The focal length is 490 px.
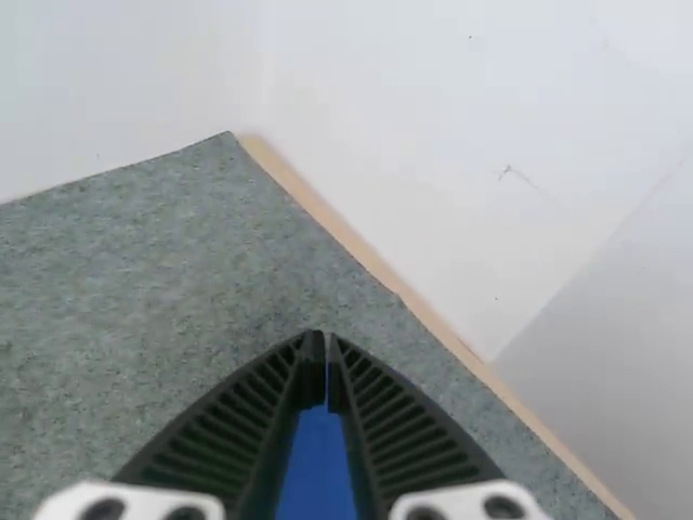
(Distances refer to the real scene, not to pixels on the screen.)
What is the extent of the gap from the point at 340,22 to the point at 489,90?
0.17 m

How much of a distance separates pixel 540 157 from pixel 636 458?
28.2 cm

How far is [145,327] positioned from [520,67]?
1.196 ft

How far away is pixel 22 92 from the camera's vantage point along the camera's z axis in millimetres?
405

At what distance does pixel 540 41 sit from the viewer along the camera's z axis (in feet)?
1.13

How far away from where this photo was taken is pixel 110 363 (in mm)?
392

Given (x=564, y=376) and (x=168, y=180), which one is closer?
(x=564, y=376)

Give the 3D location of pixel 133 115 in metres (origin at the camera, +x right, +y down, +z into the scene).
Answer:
(-0.224, -0.146, 0.492)

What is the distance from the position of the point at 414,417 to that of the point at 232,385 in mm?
39

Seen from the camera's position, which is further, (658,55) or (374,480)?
(658,55)

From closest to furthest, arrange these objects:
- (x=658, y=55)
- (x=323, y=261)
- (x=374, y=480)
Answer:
(x=374, y=480) → (x=658, y=55) → (x=323, y=261)

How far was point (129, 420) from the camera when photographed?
369 millimetres

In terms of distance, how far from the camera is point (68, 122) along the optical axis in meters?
0.45

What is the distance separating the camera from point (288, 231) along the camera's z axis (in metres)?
0.53

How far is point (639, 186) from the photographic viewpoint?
336mm

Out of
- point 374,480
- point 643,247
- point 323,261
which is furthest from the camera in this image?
point 323,261

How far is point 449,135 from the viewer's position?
1.398 feet

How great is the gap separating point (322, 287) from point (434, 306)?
124mm

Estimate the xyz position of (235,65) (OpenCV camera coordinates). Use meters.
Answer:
(-0.133, -0.214, 0.538)

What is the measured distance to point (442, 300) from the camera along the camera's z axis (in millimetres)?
511

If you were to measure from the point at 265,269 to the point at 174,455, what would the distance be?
40.9cm

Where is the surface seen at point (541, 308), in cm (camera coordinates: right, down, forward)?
(16.3, 4.2, 43.1)

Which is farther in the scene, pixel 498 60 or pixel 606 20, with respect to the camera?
pixel 498 60
